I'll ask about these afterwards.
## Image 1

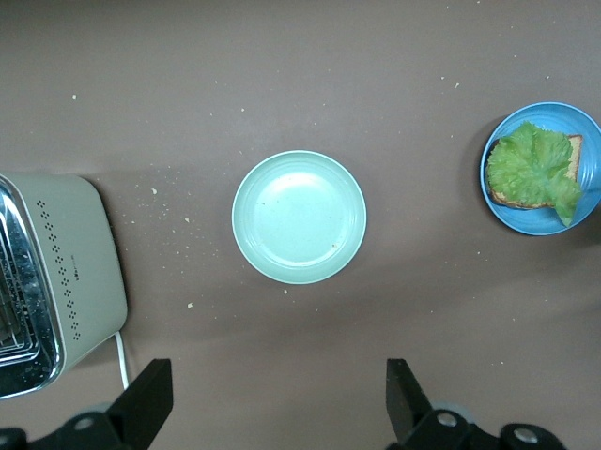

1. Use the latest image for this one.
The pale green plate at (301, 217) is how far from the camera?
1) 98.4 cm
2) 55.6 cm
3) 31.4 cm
2
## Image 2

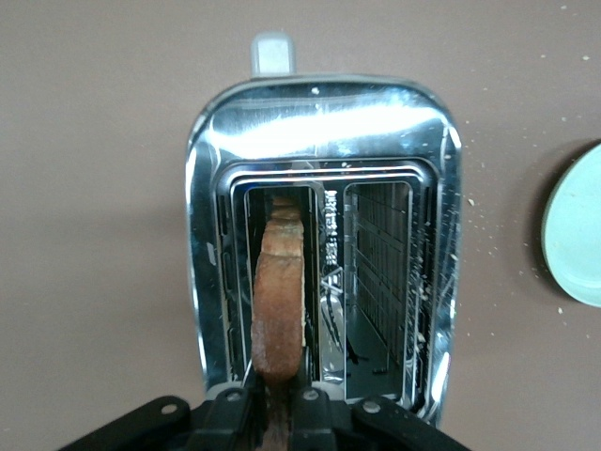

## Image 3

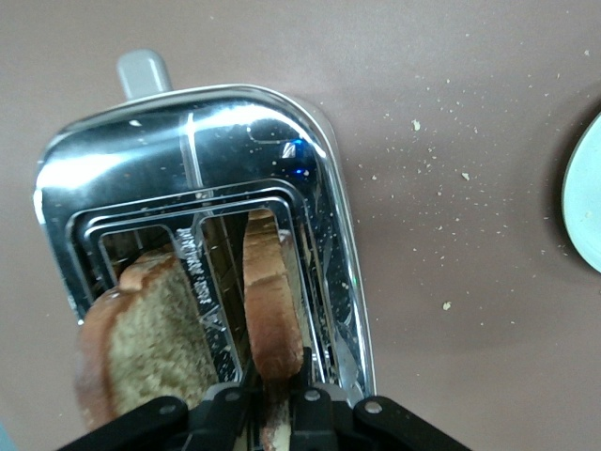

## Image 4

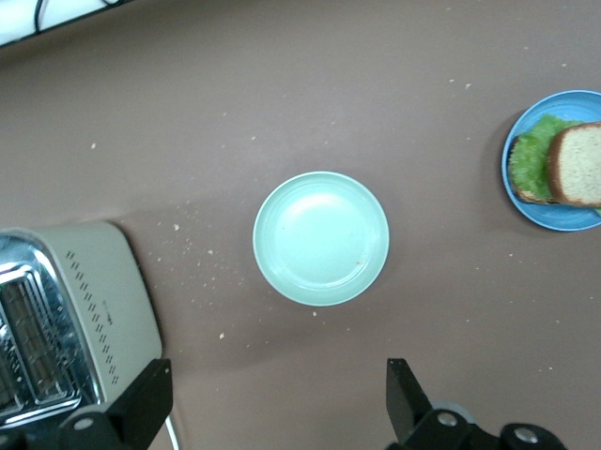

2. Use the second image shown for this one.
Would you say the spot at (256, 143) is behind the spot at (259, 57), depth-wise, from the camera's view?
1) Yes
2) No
2
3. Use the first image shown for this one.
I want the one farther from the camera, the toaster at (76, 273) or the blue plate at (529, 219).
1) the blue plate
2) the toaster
1
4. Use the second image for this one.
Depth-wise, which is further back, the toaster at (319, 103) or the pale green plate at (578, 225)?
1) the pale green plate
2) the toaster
1
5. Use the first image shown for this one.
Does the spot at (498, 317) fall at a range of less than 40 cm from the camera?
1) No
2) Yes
1
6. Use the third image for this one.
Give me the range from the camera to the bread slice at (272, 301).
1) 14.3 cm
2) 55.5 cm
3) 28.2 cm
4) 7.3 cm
1
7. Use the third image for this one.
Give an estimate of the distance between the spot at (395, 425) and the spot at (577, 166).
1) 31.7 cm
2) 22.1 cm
1
